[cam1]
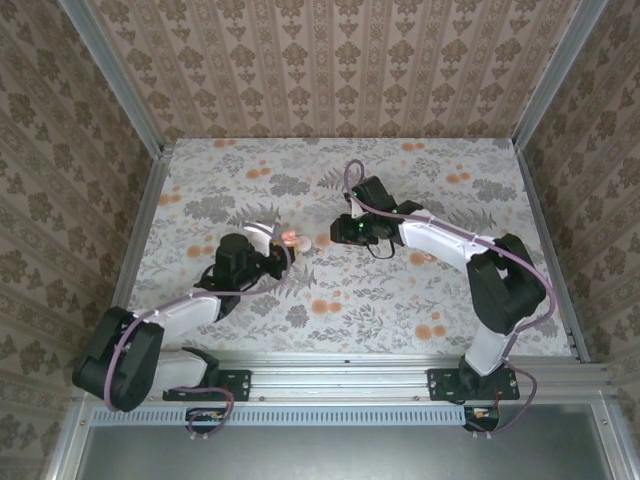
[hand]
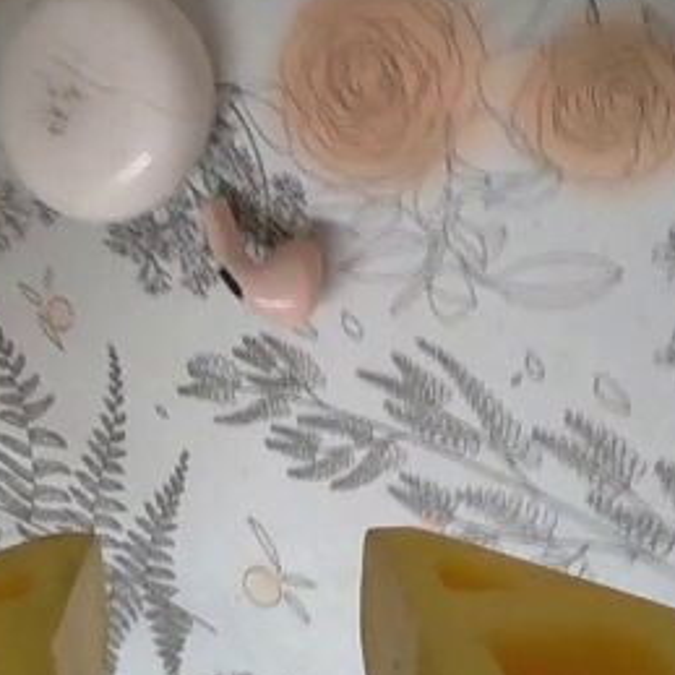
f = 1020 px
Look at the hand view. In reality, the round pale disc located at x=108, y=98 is 5 cm wide.
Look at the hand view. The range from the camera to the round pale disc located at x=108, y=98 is 20 cm.
